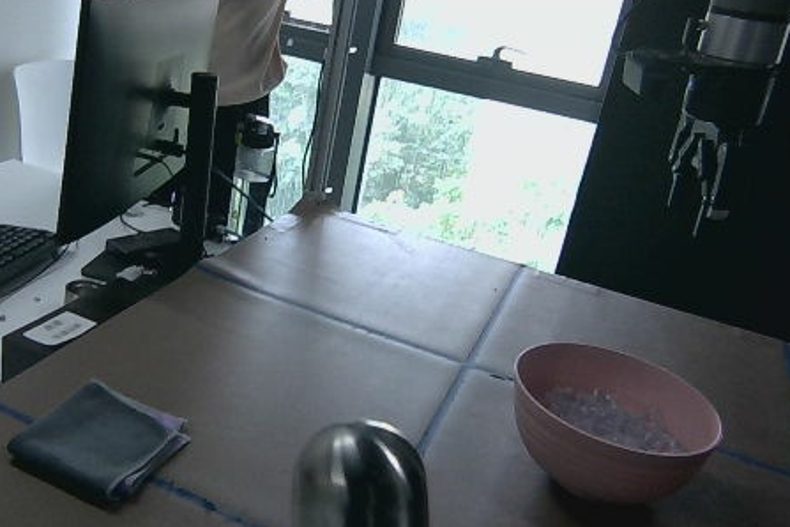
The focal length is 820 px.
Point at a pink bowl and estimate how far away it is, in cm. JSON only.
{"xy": [571, 386], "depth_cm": 90.0}
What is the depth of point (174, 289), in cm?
109.6
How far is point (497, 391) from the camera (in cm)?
97.0
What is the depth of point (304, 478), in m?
0.153
